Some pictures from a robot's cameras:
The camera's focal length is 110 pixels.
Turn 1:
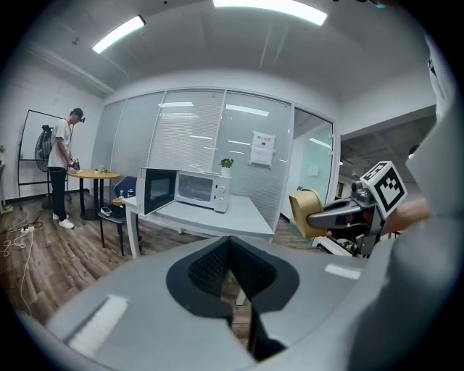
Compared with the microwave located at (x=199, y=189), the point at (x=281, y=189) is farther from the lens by 76 cm.
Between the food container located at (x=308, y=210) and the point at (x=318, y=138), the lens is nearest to the food container located at (x=308, y=210).
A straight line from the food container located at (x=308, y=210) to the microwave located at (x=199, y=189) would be 74 cm long.
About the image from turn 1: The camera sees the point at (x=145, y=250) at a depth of 103 cm.
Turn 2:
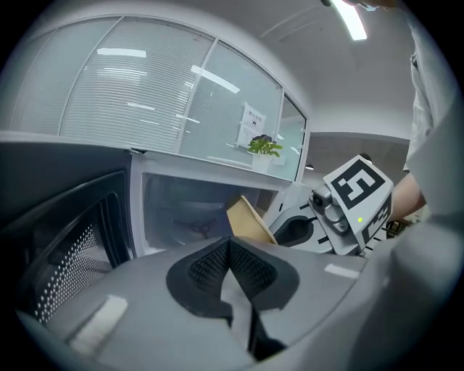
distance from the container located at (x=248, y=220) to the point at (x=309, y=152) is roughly 307 cm
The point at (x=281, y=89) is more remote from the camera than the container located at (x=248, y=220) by 108 cm.
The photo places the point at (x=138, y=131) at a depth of 61 cm.
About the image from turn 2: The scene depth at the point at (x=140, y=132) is 62 cm.
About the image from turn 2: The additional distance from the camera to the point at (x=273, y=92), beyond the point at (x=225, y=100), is 28 cm.
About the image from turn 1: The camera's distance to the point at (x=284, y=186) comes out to 157 cm.
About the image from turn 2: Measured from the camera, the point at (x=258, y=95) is 108 cm away.
